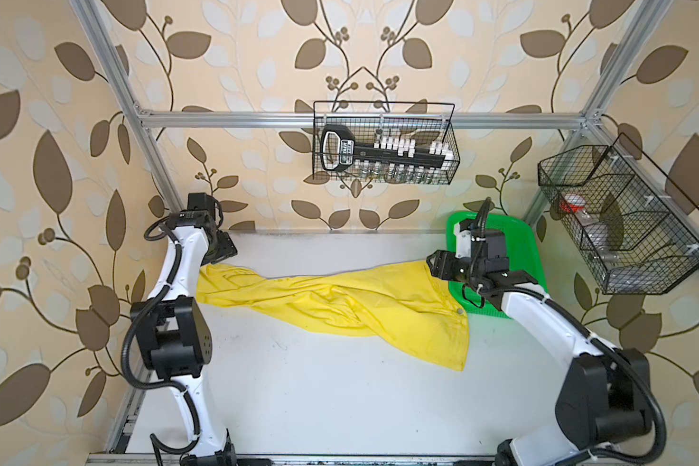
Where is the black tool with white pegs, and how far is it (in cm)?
(340, 150), 85.8 cm
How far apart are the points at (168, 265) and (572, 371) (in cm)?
62.3
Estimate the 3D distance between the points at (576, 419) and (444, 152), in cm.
61.1
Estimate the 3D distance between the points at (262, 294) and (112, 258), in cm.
39.2
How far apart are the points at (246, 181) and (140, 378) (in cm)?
64.2
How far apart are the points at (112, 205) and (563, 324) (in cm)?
97.7
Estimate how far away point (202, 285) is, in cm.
105.3
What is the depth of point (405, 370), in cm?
93.6
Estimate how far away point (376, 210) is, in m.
1.208
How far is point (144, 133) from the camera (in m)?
0.951
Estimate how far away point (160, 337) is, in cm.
53.5
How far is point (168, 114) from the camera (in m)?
0.935
